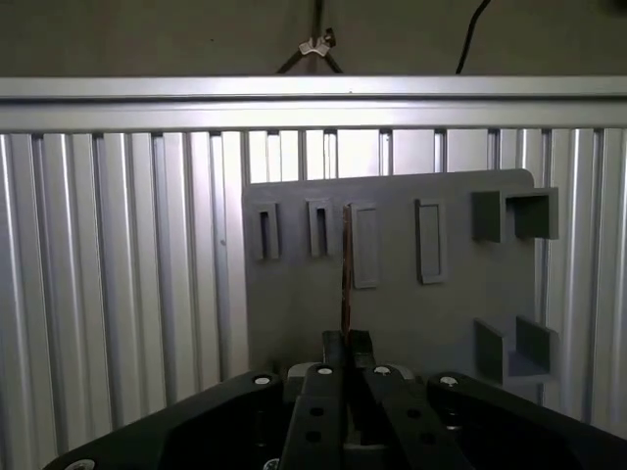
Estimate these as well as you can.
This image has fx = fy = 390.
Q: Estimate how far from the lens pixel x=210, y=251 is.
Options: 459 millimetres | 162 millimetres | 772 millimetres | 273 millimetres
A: 273 millimetres
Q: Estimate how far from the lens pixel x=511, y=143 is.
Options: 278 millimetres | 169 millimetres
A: 278 millimetres
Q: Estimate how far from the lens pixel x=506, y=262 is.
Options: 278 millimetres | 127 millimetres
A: 278 millimetres
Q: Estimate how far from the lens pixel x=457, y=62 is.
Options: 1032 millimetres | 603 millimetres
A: 1032 millimetres
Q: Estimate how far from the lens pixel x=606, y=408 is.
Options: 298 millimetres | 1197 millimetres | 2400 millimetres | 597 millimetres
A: 298 millimetres
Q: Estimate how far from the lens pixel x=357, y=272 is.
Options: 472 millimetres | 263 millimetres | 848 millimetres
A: 263 millimetres
